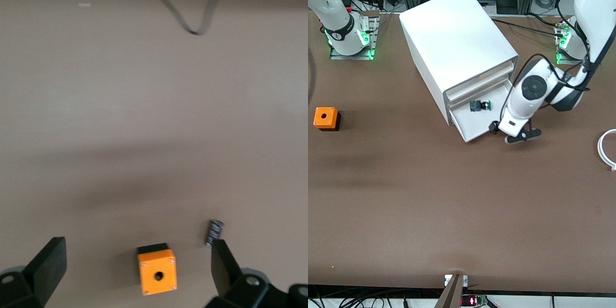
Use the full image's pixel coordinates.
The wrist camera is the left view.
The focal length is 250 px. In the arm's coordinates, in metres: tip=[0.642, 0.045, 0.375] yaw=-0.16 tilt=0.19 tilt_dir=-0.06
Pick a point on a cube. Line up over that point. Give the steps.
Cube: at (157, 272)
Spot straight below the gripper: (118, 166)
Gap right in the image ~ 0.075 m
Gap up in the image ~ -0.229 m
Image right, in the arm's axes = (cos(yaw), sin(yaw)) = (cos(-0.16), sin(-0.16)) = (0.987, -0.159)
Image up, in the arm's axes = (-sin(yaw), cos(yaw)) = (0.159, 0.987)
Move = gap right * image right + gap up * image up = 0.075 * (0.987, -0.159) + (-0.229) * (0.159, 0.987) = (0.038, -0.238) m
Target = tip + move = (0.642, 0.045) + (0.038, -0.238) = (0.680, -0.193) m
Length of the move = sqrt(0.038**2 + (-0.238)**2) = 0.241 m
Lined up before the move (within 0.02 m)? 0.241 >= 0.02, so no
